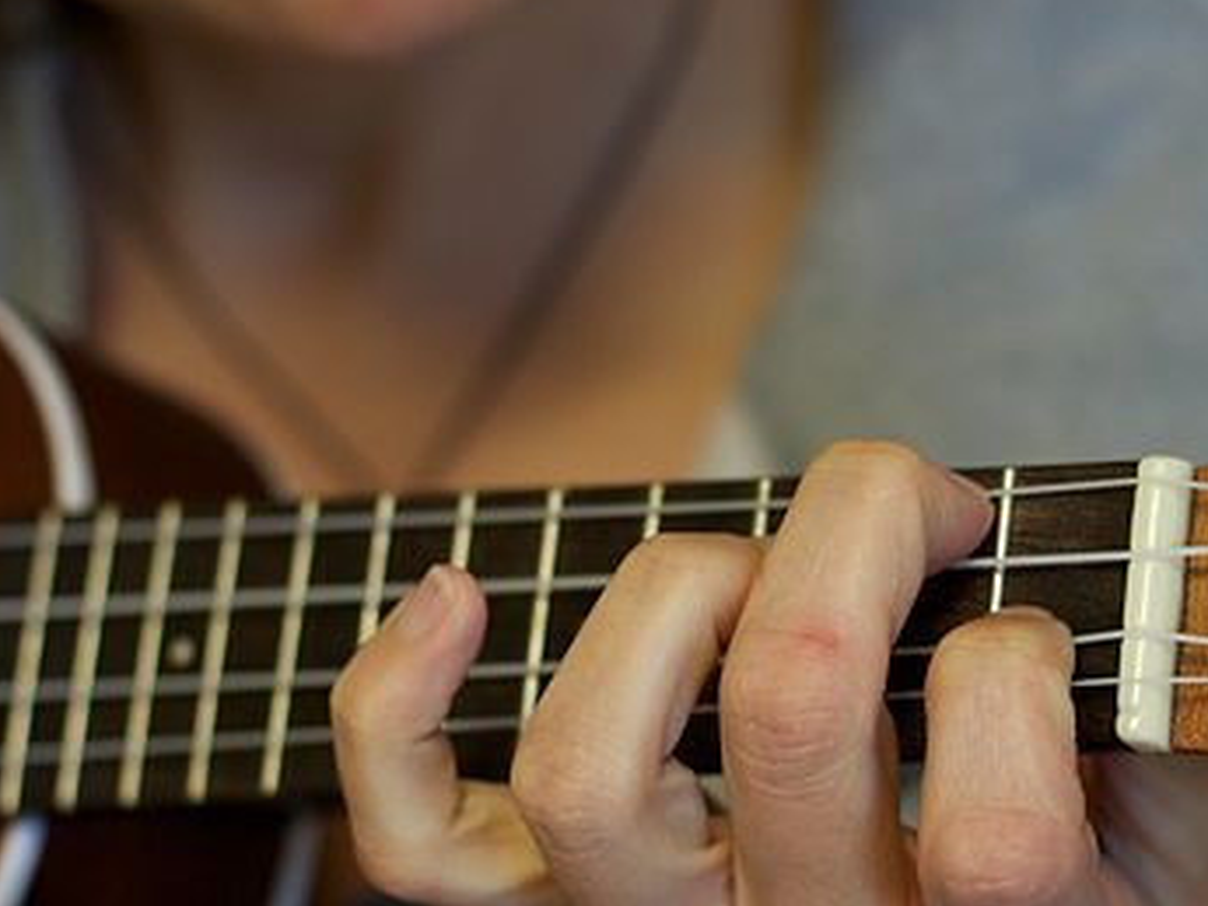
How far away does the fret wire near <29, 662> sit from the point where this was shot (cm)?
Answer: 69.5 cm.
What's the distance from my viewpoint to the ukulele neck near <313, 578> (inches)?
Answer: 25.5 in.
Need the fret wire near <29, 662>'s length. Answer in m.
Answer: 0.047 m.
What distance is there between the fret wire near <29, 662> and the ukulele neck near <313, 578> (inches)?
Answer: 2.8 in.
